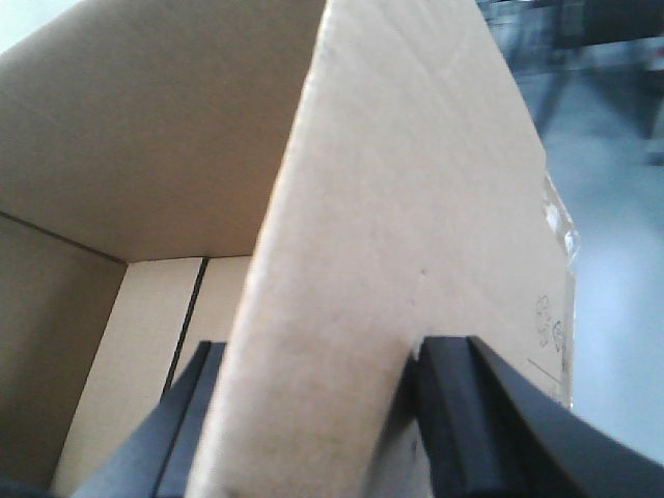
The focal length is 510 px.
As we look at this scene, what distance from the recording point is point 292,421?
7.8 cm

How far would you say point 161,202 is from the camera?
336 mm

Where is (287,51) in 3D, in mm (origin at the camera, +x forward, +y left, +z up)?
(177, 15, 62)

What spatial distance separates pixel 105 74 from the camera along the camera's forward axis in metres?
0.20

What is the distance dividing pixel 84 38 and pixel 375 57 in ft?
0.44

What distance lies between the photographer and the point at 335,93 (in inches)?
3.77

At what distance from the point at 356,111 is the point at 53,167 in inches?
10.66

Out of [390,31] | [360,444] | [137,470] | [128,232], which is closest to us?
[137,470]

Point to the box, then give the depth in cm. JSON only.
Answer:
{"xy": [394, 187], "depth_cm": 10.9}

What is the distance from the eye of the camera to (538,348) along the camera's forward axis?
0.668ft

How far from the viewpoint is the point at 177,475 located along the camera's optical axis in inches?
2.74

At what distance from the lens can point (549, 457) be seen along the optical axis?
0.217ft

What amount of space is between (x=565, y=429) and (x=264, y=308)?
0.153 ft

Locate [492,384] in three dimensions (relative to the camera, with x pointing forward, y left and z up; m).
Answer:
(0.088, -0.028, -0.026)

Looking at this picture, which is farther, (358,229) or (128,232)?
(128,232)

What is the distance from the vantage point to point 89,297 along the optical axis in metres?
0.43

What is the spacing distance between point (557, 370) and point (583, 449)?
182 millimetres

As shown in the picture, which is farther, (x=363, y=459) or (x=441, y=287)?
(x=441, y=287)
